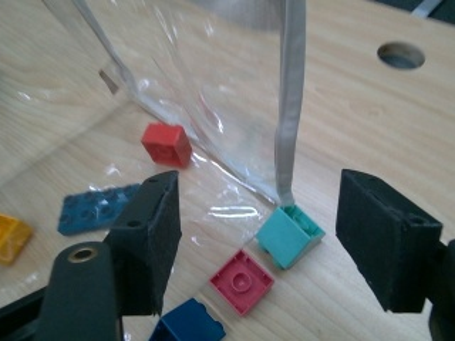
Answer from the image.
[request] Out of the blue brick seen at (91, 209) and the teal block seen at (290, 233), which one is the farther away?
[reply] the blue brick
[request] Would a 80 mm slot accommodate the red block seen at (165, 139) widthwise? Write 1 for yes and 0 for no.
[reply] 1
